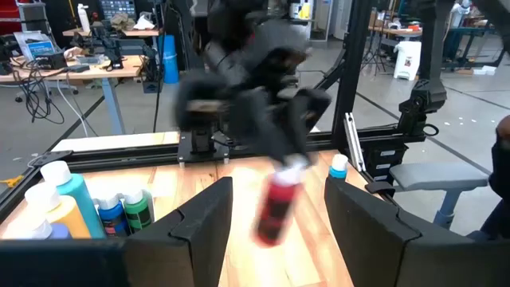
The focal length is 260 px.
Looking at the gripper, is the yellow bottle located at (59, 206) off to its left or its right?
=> left
